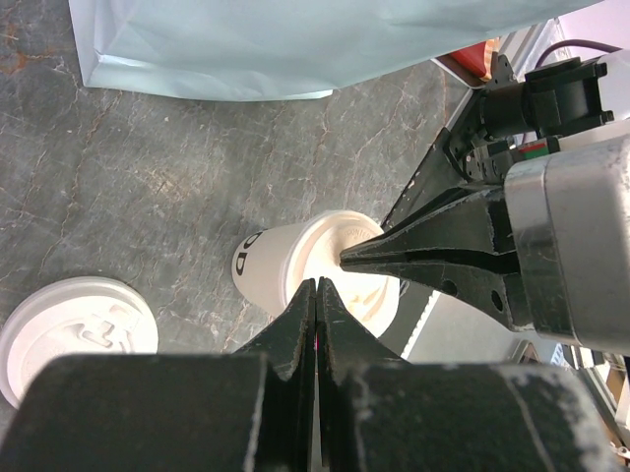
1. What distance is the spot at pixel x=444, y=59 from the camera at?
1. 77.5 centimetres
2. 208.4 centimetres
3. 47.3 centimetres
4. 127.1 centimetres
3
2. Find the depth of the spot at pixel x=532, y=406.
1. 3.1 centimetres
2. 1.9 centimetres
1
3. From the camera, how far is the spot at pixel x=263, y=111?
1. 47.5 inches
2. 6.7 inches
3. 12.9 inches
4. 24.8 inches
3
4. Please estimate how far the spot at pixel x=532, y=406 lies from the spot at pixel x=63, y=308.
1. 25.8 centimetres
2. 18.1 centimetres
1
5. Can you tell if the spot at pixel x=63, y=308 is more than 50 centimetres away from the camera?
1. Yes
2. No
2
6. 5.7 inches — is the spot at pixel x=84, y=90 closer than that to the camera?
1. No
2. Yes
1
